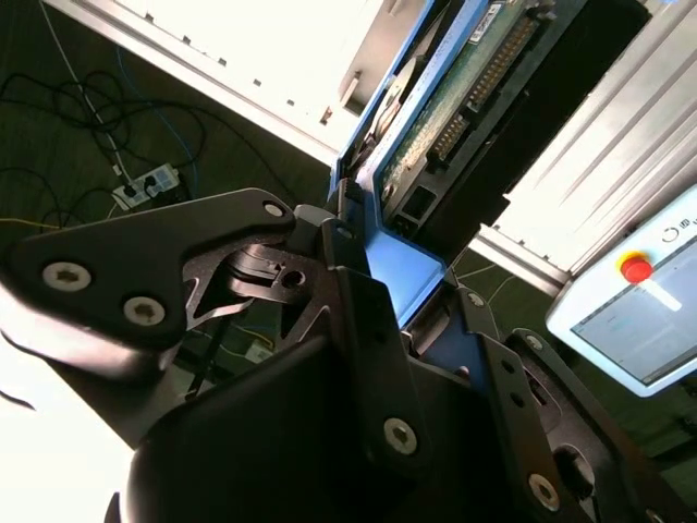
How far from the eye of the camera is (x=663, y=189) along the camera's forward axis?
479 mm

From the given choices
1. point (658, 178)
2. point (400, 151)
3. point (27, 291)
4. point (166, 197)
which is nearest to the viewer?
point (27, 291)

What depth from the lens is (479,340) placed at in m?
0.105

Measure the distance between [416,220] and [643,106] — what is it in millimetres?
441

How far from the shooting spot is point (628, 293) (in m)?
0.511

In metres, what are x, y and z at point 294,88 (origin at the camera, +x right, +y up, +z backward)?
(-0.055, 0.178, -0.448)

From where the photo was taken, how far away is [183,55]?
1.431 ft

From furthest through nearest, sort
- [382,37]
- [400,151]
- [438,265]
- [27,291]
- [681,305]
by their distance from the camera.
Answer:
[681,305]
[382,37]
[400,151]
[438,265]
[27,291]

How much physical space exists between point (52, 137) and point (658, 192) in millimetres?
1549

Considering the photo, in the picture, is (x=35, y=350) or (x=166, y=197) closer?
(x=35, y=350)

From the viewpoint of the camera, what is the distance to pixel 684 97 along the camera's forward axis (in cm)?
43.3

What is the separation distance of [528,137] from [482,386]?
0.068 m

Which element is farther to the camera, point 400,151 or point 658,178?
point 658,178

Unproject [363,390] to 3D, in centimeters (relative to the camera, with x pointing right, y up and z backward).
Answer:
(0.3, -2.1, -7.0)

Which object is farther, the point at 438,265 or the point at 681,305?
the point at 681,305

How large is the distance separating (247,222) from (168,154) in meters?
1.384

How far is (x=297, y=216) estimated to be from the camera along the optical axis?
0.123 metres

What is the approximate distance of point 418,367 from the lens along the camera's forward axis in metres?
0.092

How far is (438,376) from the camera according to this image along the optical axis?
92 millimetres

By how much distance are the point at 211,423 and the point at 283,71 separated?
438mm

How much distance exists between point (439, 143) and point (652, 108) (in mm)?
443

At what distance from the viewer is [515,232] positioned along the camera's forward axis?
51.7 centimetres

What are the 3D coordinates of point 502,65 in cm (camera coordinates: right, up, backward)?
(4.1, 5.1, -11.4)
